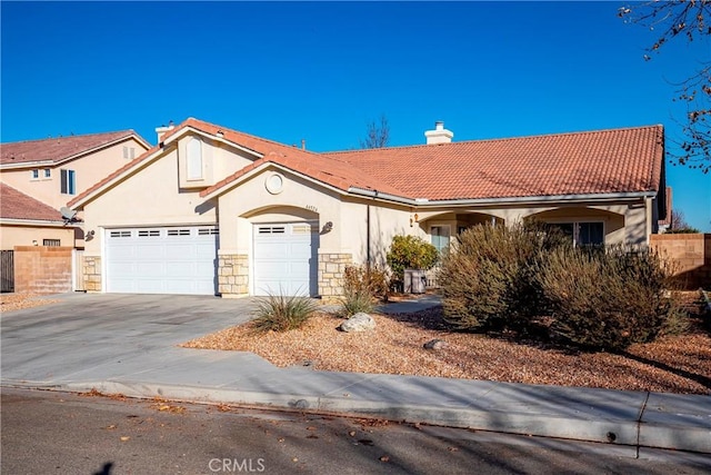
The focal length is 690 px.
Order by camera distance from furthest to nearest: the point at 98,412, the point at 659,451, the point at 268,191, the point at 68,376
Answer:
1. the point at 268,191
2. the point at 68,376
3. the point at 98,412
4. the point at 659,451

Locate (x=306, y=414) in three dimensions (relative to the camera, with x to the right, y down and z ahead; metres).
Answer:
(-0.60, 2.15, 8.41)

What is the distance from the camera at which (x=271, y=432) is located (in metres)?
7.50

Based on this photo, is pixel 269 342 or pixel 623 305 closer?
pixel 623 305

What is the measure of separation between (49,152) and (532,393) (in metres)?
31.6

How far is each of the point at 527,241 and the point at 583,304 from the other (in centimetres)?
283

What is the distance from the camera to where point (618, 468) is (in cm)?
608

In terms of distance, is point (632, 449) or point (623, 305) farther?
point (623, 305)

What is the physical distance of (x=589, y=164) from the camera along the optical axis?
22.8 metres

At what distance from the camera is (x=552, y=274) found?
10953mm

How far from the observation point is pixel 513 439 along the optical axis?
279 inches

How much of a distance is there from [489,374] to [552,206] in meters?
12.4

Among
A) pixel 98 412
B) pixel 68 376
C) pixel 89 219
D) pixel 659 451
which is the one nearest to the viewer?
pixel 659 451

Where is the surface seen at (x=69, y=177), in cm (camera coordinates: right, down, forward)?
(-1388, -291, 3356)

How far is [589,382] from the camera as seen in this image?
8906mm

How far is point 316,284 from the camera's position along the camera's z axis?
765 inches

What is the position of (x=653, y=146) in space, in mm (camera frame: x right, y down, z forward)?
(10036, -3065, 23281)

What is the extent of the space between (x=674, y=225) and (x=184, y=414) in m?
54.6

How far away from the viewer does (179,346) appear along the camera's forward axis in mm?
13000

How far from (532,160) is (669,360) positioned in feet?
51.7

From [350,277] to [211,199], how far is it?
5672 mm

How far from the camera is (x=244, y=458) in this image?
6.51 metres

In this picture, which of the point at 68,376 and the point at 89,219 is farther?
the point at 89,219
